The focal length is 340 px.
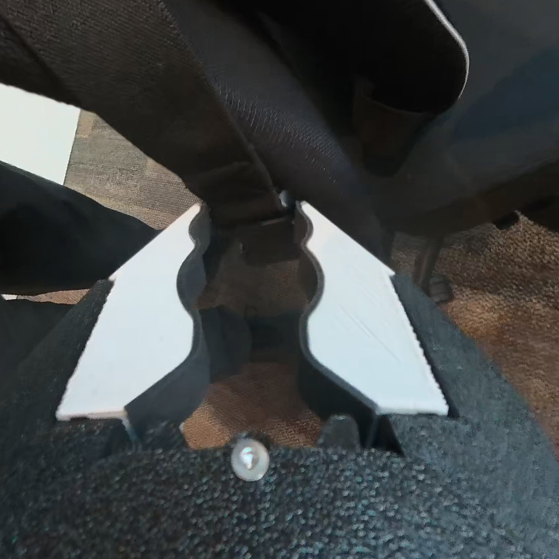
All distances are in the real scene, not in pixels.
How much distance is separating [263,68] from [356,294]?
0.296 feet

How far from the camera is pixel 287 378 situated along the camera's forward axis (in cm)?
83.4

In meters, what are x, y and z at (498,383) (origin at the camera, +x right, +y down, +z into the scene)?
(0.043, 0.020, 0.074)

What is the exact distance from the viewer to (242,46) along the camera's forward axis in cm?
11.3

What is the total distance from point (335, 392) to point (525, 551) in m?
0.032

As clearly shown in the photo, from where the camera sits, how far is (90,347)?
0.238 ft

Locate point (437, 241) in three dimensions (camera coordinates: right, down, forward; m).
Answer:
(0.305, -0.079, 0.692)

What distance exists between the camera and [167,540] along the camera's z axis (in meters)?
0.047

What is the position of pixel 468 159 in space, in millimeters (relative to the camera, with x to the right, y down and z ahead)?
(140, -91, 258)

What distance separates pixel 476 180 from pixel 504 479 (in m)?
0.248

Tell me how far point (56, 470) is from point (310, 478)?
0.129 ft

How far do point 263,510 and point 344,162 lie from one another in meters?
0.138

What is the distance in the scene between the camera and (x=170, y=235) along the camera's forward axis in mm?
108

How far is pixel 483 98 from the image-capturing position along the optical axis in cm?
25.5

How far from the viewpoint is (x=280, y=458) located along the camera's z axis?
5.5 centimetres

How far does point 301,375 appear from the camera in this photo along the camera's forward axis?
3.08 inches

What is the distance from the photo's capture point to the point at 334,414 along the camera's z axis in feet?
0.247
